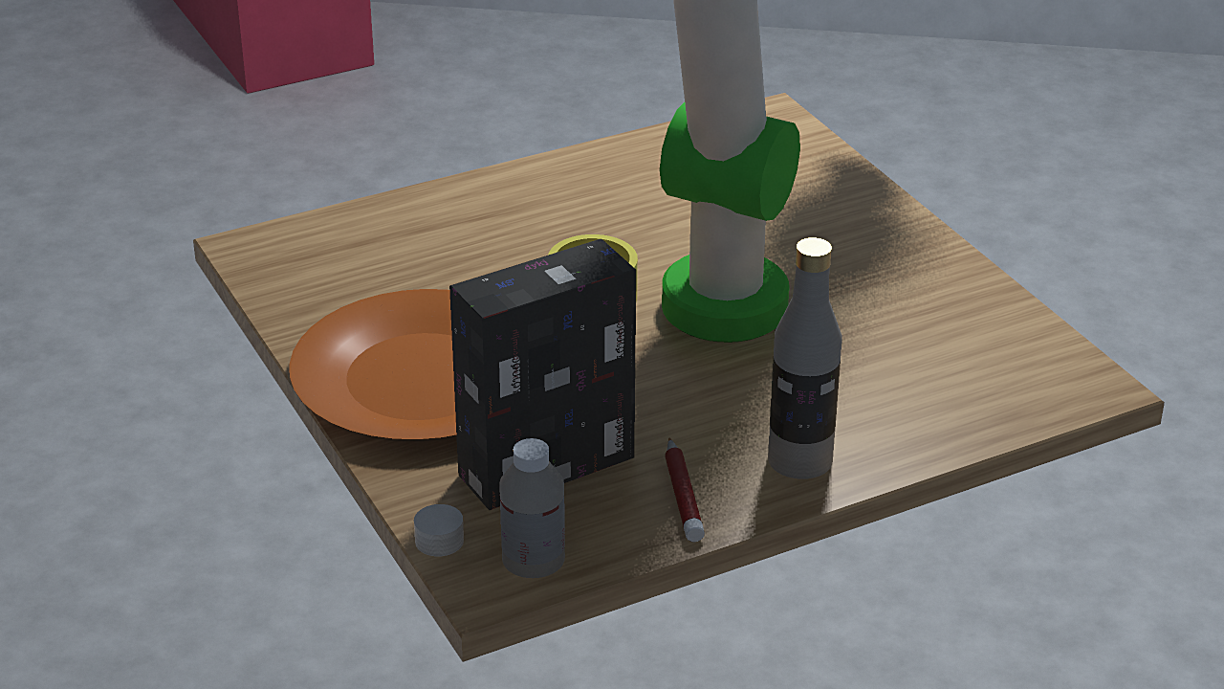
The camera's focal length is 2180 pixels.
Could you estimate how far the box is from the camera?
(A) 14.37 m
(B) 7.32 m
(C) 3.73 m
(D) 1.90 m
(D) 1.90 m

The bottle located at [805, 370] width?
(A) 0.04 m
(B) 0.06 m
(B) 0.06 m

How far is the plate located at [382, 366] away from the bottle located at [805, 370]?
(A) 0.65 m
(B) 0.45 m
(C) 0.31 m
(B) 0.45 m

the depth at the bottle located at [805, 370]?
(A) 1.92 m
(B) 1.25 m
(A) 1.92 m

